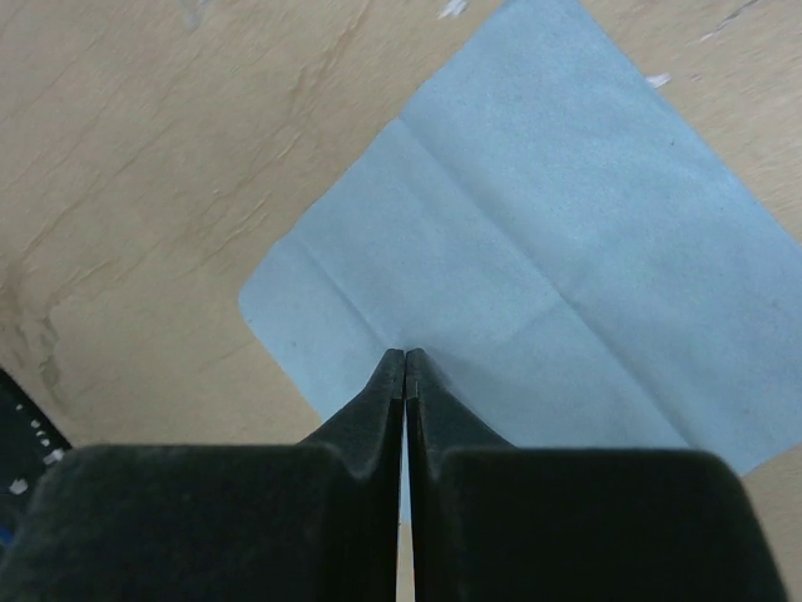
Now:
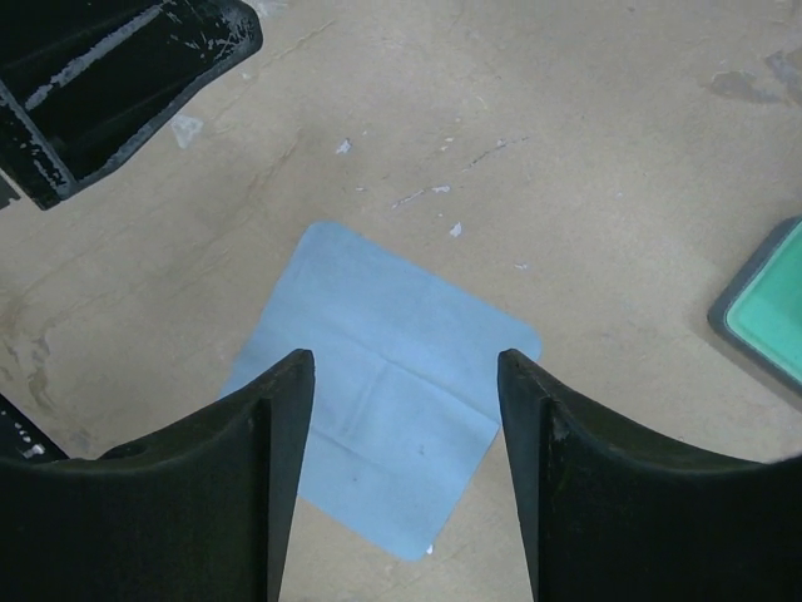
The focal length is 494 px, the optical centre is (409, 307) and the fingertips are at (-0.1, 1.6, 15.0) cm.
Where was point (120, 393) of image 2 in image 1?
[140, 399]
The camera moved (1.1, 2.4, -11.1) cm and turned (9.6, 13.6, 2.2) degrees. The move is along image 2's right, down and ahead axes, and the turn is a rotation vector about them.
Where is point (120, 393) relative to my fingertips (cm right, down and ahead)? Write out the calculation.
In image 1: (140, 399)
Lens distortion: small
Without the rotation = (140, 399) rotated by (-9.6, -13.6, -2.2) degrees = (-54, 531)
Shift in x = -54 − 120 = -174 px
Pixels from centre = -54 − 409 = -463 px
Depth = (focal length × move right − pixels from centre × move ahead) / shift = (494 × 1.1 − (-463) × (-11.1)) / (-174) = (543.4 − 5139.3) / (-174) = -4595.9 / (-174) = 26.4 cm
Right of the camera ≈ -15.6 cm
Down from the camera ≈ 4.6 cm
Offset = (right, down, depth) − fingertips = (-15.6, 4.6, 26.4) − (-0.1, 1.6, 15.0) = (-15.5, 3.0, 11.4) cm
Between the fingers? no
